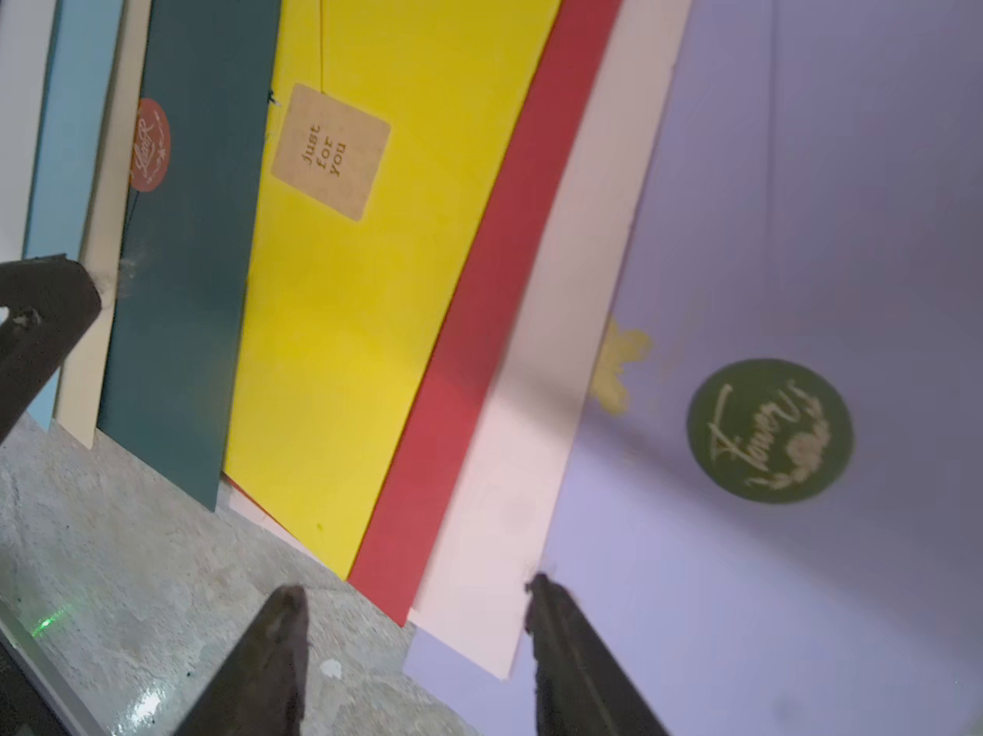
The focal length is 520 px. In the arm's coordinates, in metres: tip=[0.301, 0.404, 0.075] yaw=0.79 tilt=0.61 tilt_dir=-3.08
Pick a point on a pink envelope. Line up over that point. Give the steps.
Pink envelope: pixel (579, 297)
Where the gripper would land: (512, 489)
Error right in the image ~ 0.017 m
Error up in the image ~ 0.051 m
Image right, in the arm's axes = (cos(yaw), sin(yaw)) = (cos(0.79), sin(0.79)) = (0.704, 0.710)
Image up, in the arm's axes = (-sin(yaw), cos(yaw)) = (-0.710, 0.704)
Move = error right * image right + error up * image up = 0.017 * (0.704, 0.710) + 0.051 * (-0.710, 0.704) = (-0.024, 0.048) m
Target = tip + move = (0.301, 0.404) + (-0.024, 0.048) = (0.277, 0.452) m
Distance to move = sqrt((-0.024)**2 + 0.048**2) = 0.054 m
Lined up to begin with (within 0.02 m)? 0.054 >= 0.02, so no
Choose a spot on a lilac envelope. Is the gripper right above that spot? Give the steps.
Lilac envelope: pixel (904, 175)
Where the gripper would land: (512, 489)
Error right in the image ~ 0.078 m
Error up in the image ~ 0.075 m
Image right, in the arm's axes = (cos(yaw), sin(yaw)) = (cos(0.79), sin(0.79)) = (0.704, 0.710)
Image up, in the arm's axes = (-sin(yaw), cos(yaw)) = (-0.710, 0.704)
Move = error right * image right + error up * image up = 0.078 * (0.704, 0.710) + 0.075 * (-0.710, 0.704) = (0.002, 0.108) m
Target = tip + move = (0.301, 0.404) + (0.002, 0.108) = (0.303, 0.512) m
Distance to move = sqrt(0.002**2 + 0.108**2) = 0.108 m
Lined up (within 0.02 m)? 0.108 >= 0.02, so no
